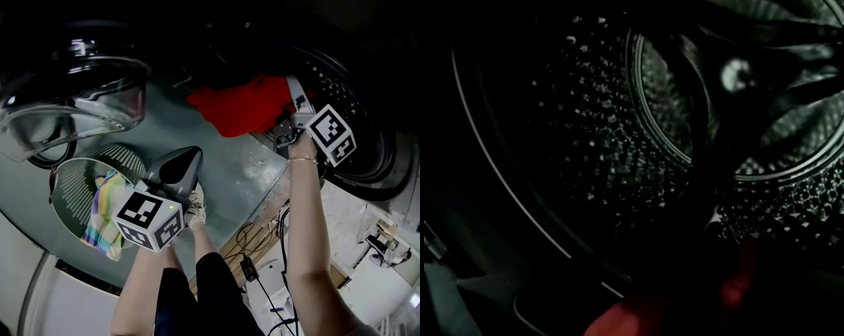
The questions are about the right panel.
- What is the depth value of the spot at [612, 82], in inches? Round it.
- around 14 in
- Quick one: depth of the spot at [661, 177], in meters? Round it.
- around 0.42 m
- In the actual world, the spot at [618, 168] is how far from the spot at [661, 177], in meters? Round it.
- around 0.11 m
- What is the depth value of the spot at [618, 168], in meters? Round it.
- around 0.37 m
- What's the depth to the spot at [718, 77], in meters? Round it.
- around 0.30 m
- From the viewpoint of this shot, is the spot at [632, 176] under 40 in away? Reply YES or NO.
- YES
